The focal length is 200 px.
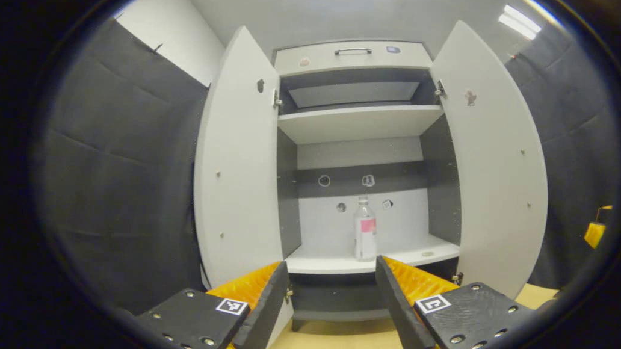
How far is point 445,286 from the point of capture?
0.077 meters

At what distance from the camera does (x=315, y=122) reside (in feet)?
1.848

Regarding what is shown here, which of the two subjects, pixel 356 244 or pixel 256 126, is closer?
pixel 256 126

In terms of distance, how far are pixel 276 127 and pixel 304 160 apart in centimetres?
24.6

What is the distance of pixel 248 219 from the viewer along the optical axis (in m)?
0.348

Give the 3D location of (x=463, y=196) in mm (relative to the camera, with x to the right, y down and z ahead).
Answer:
(391, 73, 381)

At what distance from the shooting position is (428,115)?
19.28 inches

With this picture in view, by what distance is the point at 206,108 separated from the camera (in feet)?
0.820

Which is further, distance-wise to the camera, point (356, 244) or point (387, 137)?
point (387, 137)

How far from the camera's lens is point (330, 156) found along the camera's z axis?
73.6 centimetres

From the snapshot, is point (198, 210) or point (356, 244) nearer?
point (198, 210)

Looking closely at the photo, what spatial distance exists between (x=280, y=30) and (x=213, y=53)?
36.61 inches

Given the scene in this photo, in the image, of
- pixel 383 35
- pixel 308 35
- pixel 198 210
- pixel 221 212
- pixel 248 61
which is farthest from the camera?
pixel 308 35

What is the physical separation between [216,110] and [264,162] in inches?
7.86

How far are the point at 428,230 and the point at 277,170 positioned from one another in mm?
624

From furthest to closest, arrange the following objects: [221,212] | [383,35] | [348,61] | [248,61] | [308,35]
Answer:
1. [308,35]
2. [383,35]
3. [348,61]
4. [248,61]
5. [221,212]

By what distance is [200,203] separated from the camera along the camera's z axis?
0.228 meters

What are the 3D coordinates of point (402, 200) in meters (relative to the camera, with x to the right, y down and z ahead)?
(0.349, 0.118, 0.667)

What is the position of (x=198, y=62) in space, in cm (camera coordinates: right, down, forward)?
(-129.7, -137.6, 152.0)

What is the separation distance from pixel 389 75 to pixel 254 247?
2.231ft

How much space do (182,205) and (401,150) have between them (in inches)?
45.26

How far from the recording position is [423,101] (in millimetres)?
561

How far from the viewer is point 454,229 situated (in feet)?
1.408
